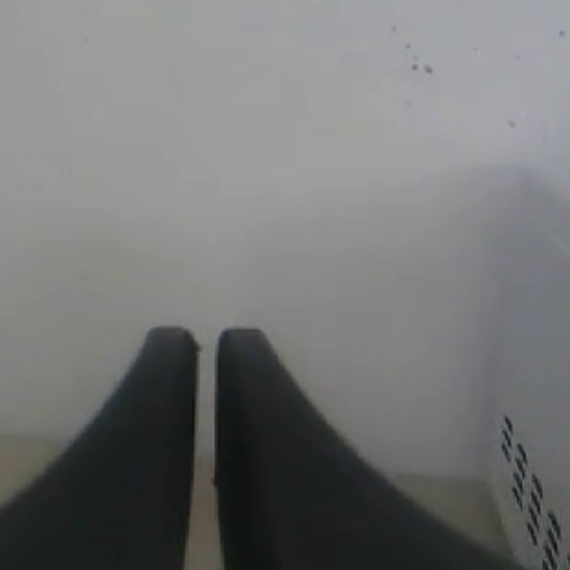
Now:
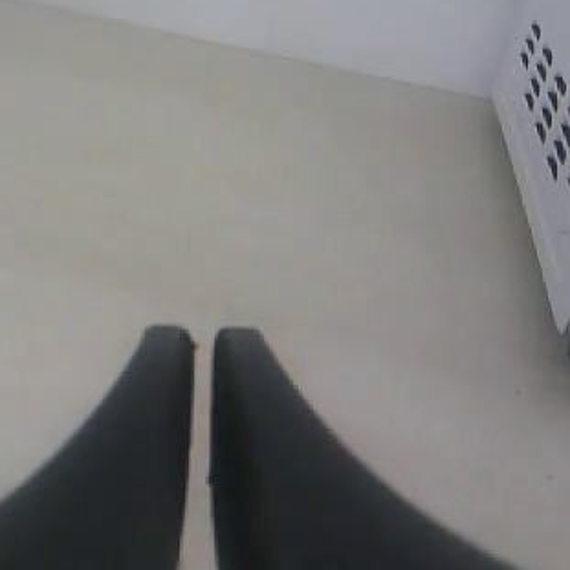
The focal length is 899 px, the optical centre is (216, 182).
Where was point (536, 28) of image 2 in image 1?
[508, 422]
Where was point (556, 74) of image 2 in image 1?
[532, 475]
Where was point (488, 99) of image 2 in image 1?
[482, 481]
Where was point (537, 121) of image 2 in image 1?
[527, 521]
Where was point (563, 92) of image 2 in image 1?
[541, 496]
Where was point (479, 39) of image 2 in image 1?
[460, 427]
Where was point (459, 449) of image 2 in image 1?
out of view
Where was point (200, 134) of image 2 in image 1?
hidden
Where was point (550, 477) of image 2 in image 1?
out of view
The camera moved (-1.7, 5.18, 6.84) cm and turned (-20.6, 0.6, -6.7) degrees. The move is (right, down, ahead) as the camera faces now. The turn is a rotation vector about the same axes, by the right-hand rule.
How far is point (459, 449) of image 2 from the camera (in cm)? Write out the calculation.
In image 1: out of view, so can't triangulate
Depth by eye: about 36.6 cm
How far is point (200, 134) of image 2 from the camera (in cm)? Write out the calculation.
In image 1: hidden, so can't triangulate
Depth by eye: about 55.0 cm
